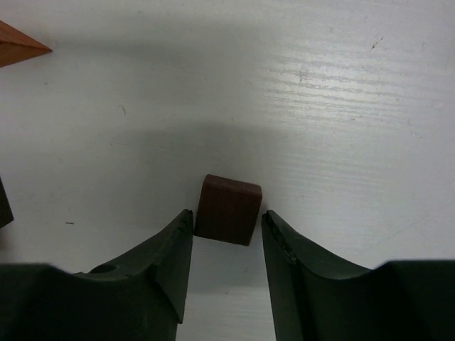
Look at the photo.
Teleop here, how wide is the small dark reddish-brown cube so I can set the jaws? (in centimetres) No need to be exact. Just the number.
3
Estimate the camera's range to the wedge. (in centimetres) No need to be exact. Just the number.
11
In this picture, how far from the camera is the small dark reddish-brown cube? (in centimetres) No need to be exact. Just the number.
14
